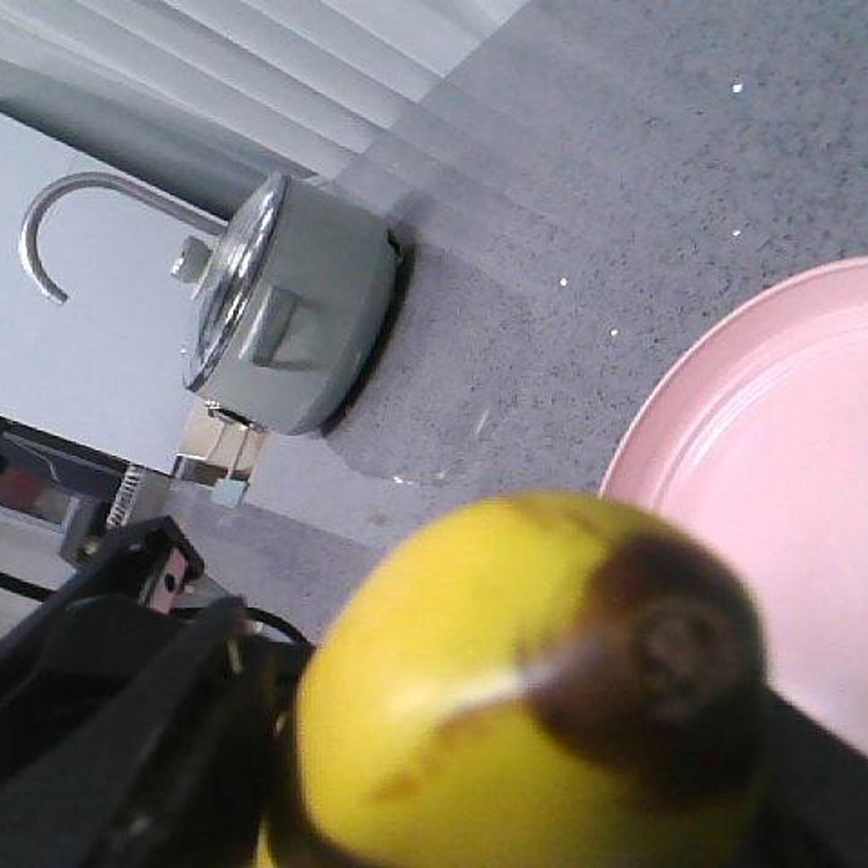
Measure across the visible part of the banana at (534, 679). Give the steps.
True size ≈ 4.7 cm
Endpoints: (302, 679), (762, 679)
Size in pixels = 762 − 302 = 460 px
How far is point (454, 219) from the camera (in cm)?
81.1
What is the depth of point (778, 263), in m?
0.390
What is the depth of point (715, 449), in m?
0.367
